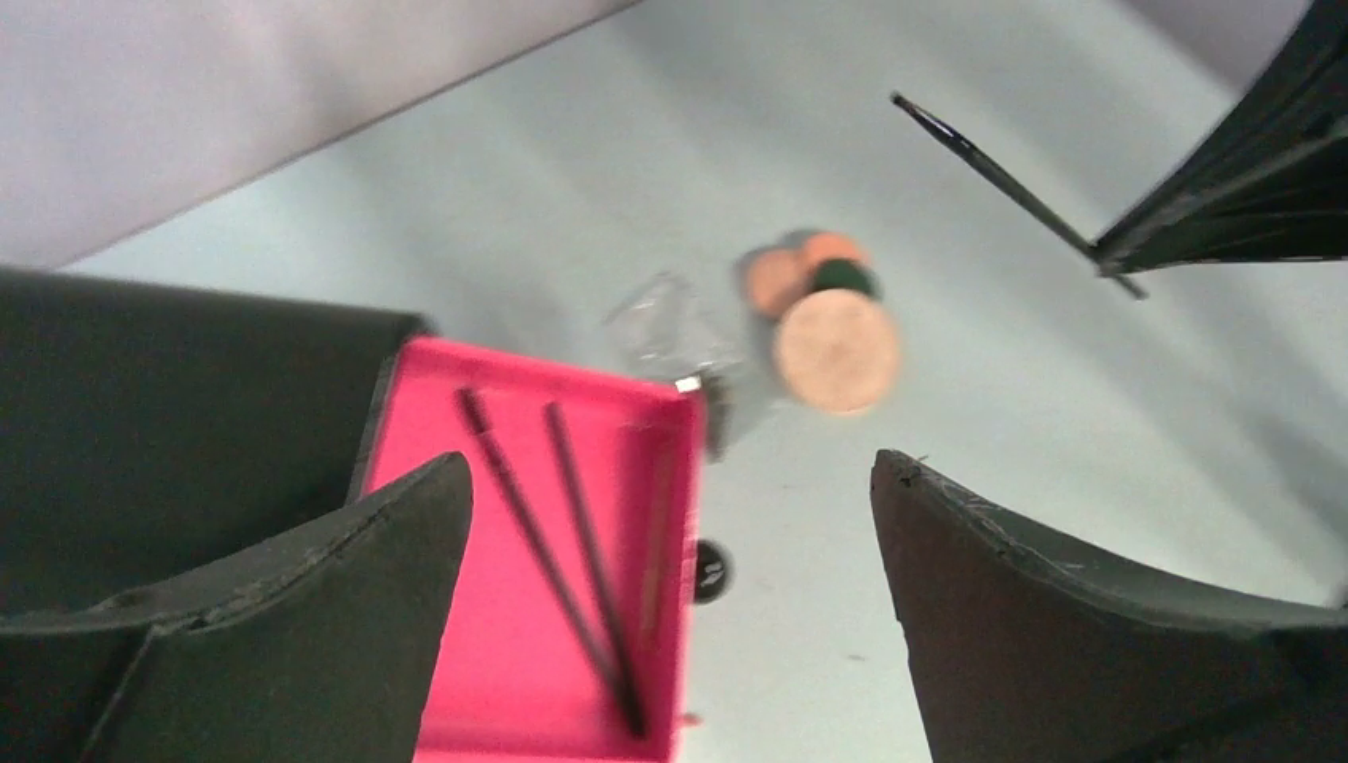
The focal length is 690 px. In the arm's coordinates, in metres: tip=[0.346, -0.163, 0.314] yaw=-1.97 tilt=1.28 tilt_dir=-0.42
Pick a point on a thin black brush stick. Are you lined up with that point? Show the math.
Thin black brush stick: at (558, 433)
Where the gripper would land if it went straight down: (650, 579)
Gap right in the picture ≈ -0.047 m
Gap up in the picture ≈ 0.069 m
Picture right, in the arm's axes = (cos(yaw), sin(yaw)) = (cos(-1.97), sin(-1.97)) = (-0.389, -0.921)
Picture up, in the arm's axes = (-sin(yaw), cos(yaw)) = (0.921, -0.389)
Move = gap right × picture right + gap up × picture up = -0.047 × (-0.389, -0.921) + 0.069 × (0.921, -0.389) = (0.082, 0.016) m
Target = tip + move = (0.346, -0.163) + (0.082, 0.016) = (0.428, -0.147) m
Length of the move = √(0.082² + 0.016²) = 0.084 m
Lined up (within 0.02 m)? 0.084 ≥ 0.02, so no
